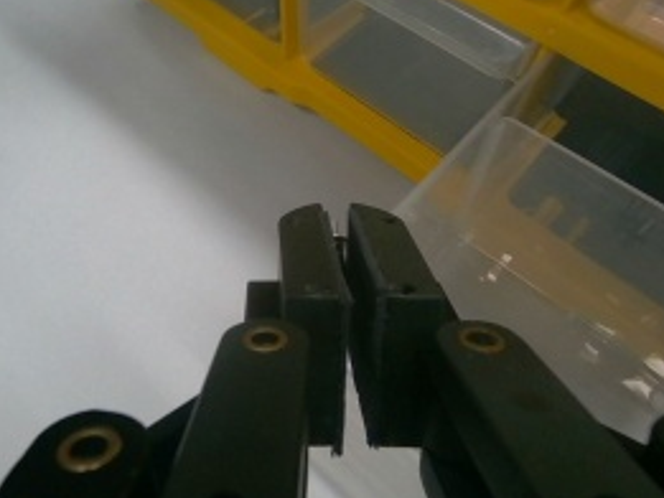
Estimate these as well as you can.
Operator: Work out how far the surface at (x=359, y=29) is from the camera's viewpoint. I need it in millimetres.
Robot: around 241 millimetres
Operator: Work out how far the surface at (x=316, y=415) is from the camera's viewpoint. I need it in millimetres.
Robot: around 83 millimetres
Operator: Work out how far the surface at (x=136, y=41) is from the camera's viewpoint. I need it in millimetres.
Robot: around 324 millimetres
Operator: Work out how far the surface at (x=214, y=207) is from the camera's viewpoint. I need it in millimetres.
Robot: around 271 millimetres
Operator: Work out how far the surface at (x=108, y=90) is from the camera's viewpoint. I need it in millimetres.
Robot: around 305 millimetres
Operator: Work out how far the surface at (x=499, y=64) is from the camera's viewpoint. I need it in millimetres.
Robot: around 187 millimetres
